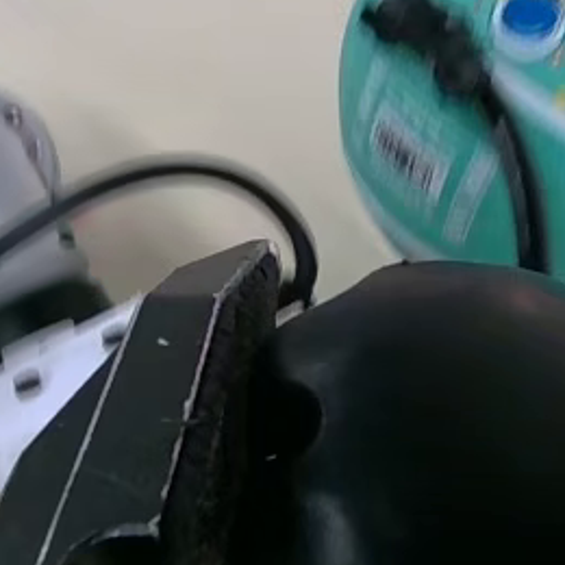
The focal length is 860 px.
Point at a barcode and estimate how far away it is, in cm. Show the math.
Location: (400, 148)
Endpoints: (373, 124), (442, 185)
Apparent size = √((442 − 373)² + (185 − 124)²) = 92 px
Real size ≈ 3.0 cm
Depth = focal length × real size ÷ apparent size = 860 × 3.0 ÷ 92 = 28.0 cm
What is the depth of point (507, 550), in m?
0.069
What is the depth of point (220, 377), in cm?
7.3
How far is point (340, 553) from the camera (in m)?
0.069
